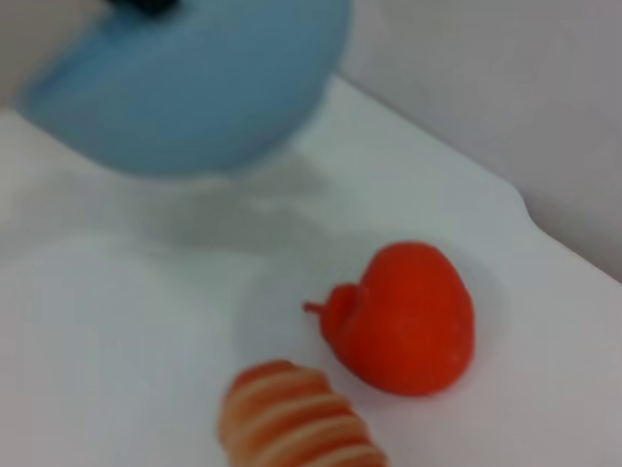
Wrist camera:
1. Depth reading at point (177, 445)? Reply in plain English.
In camera coordinates, point (177, 445) has a depth of 33.0 cm.
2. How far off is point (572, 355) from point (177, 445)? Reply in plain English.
Measured in 3D, the distance from point (177, 445) to point (572, 355) is 21.0 cm.
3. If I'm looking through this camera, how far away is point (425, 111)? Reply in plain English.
Point (425, 111) appears at a camera distance of 54.5 cm.
